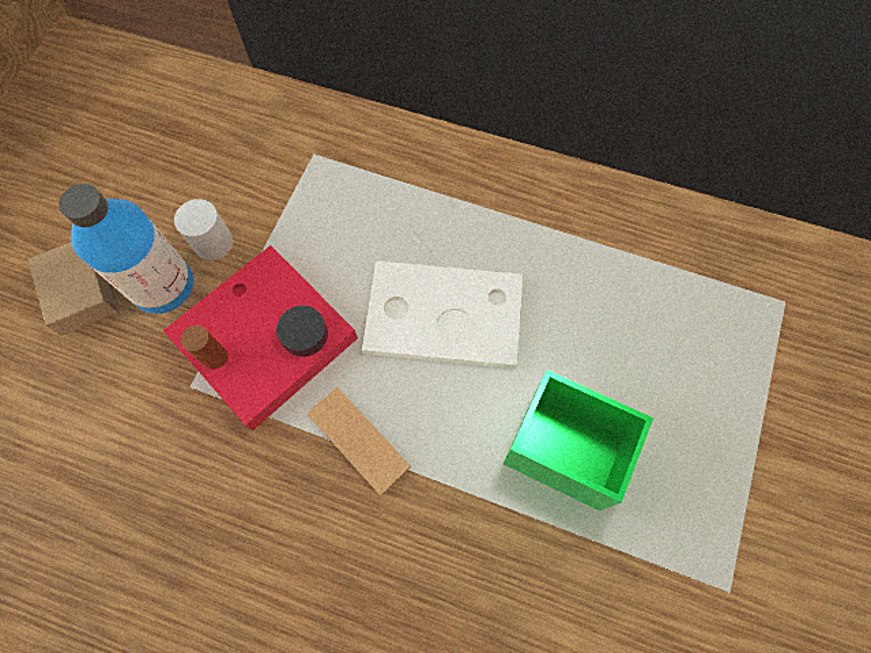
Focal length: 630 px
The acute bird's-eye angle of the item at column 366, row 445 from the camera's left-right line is 46 degrees.
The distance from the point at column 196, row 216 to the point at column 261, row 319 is 0.113 m.
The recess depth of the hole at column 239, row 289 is 0.007 m.
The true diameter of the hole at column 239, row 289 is 0.013 m.
